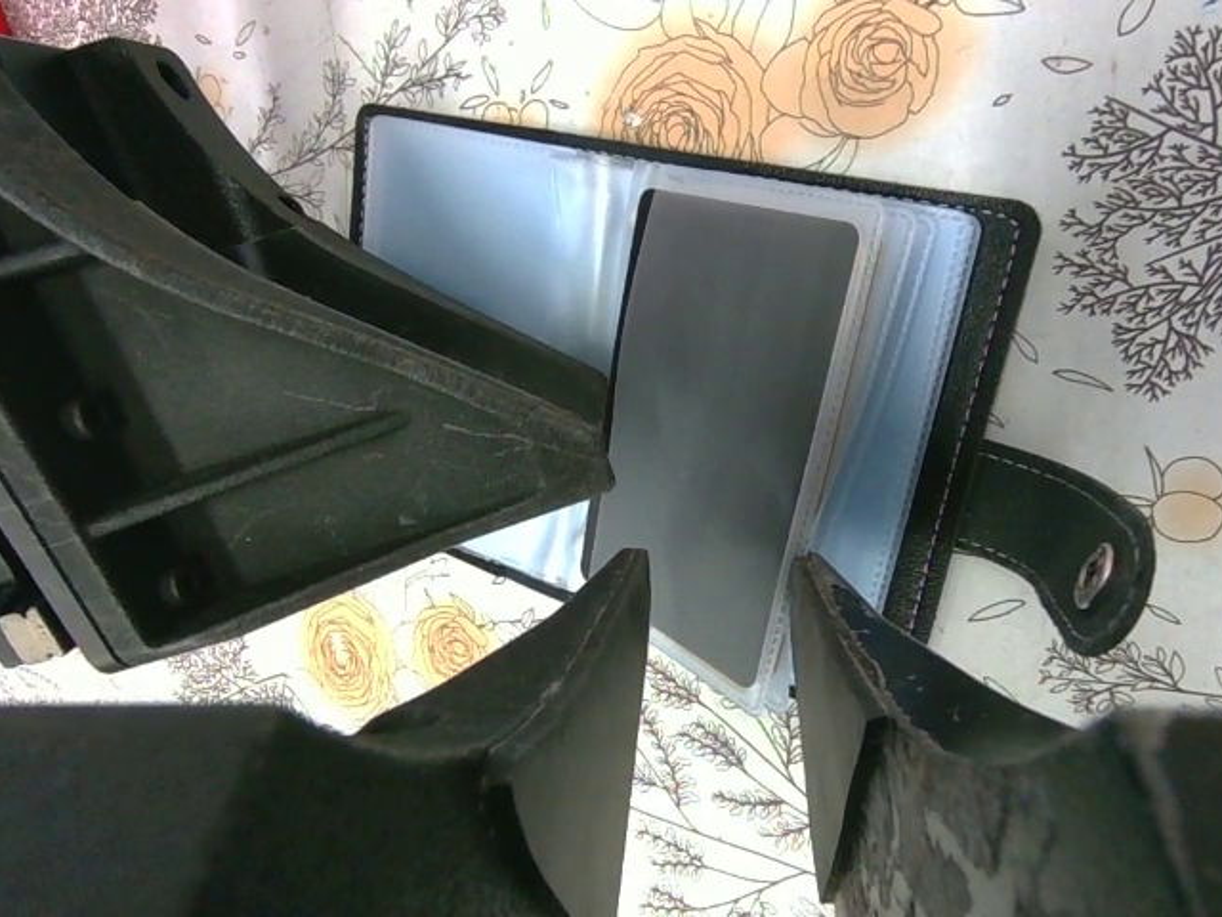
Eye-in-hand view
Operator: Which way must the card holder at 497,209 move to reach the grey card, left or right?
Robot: right
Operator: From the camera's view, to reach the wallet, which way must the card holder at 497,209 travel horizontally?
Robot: right
